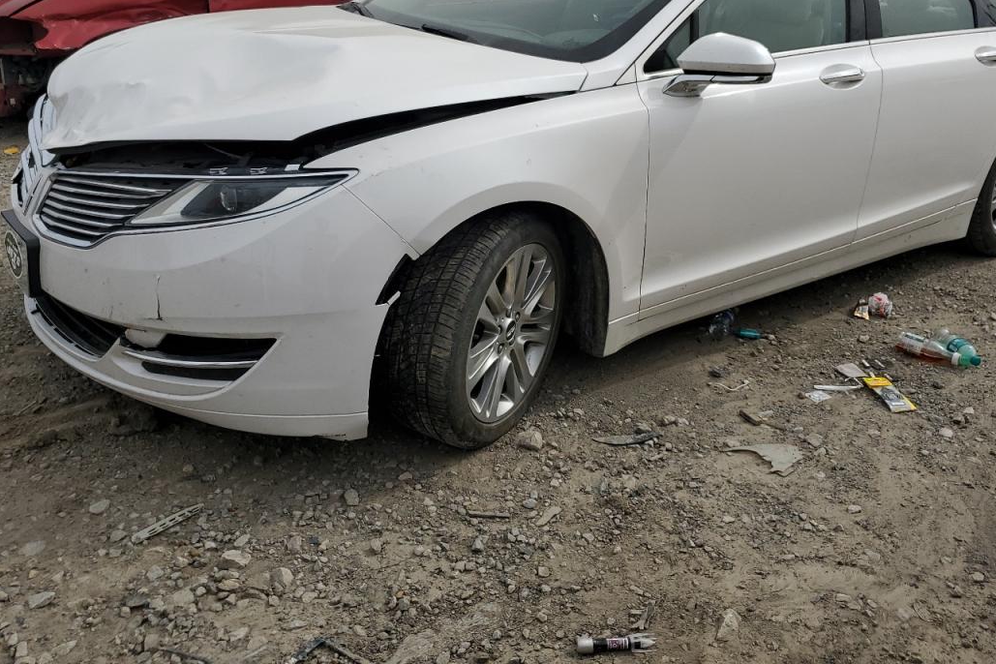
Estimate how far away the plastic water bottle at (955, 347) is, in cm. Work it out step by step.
Edge pixels: (943, 328), (974, 366)
Actual size ≈ 19.0 cm
Size in the image = √((974 − 943)² + (366 − 328)²) = 49 px
Focal length ≈ 1100 px
Distance from the camera = focal length × actual size ÷ size in the image = 1100 × 19.0 ÷ 49 = 426.5 cm
